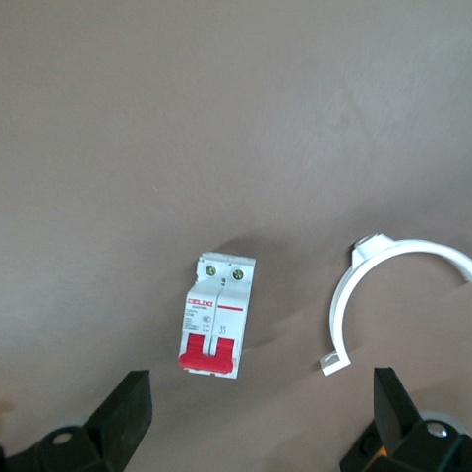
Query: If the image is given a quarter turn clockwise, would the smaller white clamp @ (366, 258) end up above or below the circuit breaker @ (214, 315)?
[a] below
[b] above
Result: [a] below
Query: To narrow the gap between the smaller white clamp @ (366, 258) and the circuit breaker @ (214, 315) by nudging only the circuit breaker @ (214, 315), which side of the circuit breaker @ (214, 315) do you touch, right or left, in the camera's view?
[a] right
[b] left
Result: [b] left
